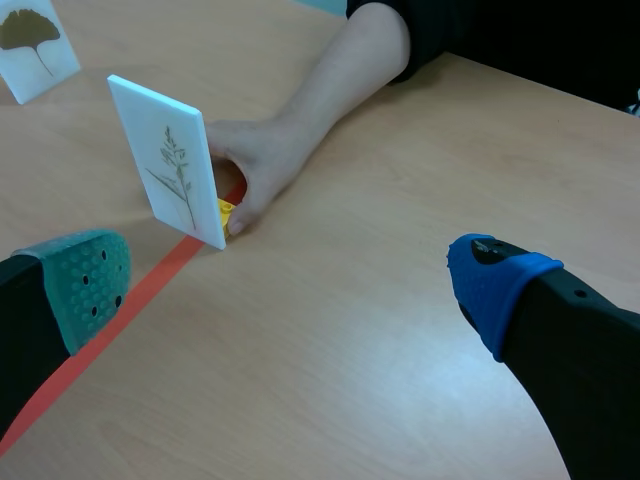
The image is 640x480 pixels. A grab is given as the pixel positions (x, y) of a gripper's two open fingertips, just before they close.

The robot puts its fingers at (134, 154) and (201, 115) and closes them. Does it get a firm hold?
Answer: Yes

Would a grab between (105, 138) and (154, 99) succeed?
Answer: Yes

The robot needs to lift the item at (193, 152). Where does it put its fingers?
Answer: [[112, 115], [214, 154]]

